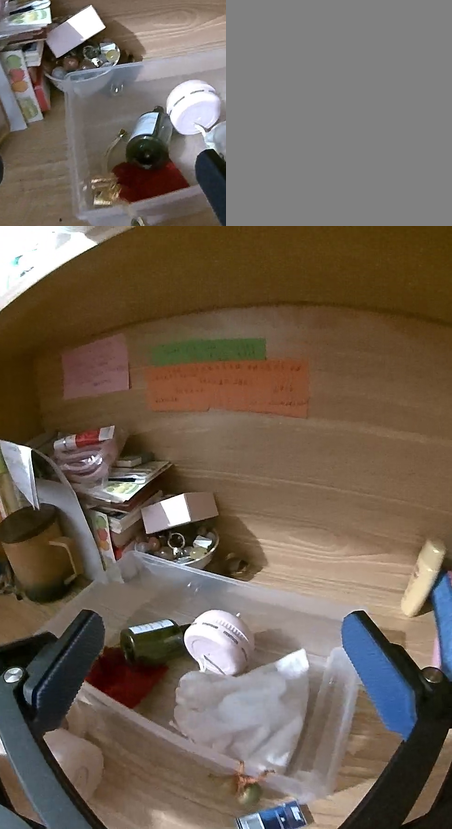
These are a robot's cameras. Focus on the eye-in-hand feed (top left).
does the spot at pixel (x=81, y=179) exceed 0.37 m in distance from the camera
no

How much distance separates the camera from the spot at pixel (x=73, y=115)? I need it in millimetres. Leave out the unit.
225

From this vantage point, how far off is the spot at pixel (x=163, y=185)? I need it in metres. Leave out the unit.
0.214

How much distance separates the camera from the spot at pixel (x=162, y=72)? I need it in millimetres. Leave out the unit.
277

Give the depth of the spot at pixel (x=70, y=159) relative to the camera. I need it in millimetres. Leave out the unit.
181

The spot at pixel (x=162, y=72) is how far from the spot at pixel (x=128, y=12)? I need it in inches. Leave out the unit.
5.1

